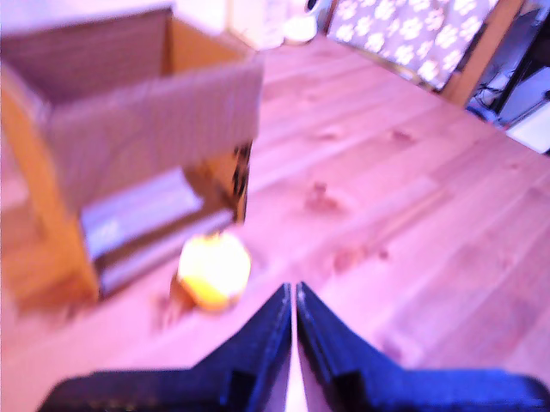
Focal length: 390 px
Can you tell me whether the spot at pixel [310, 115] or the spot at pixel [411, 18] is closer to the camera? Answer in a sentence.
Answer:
The spot at pixel [310, 115] sits closer.
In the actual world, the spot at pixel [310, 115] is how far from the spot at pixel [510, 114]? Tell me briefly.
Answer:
Just about 95.0 centimetres.
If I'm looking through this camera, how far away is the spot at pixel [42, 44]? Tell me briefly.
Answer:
26.0 centimetres, roughly.
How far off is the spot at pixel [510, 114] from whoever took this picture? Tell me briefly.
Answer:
120.5 centimetres.
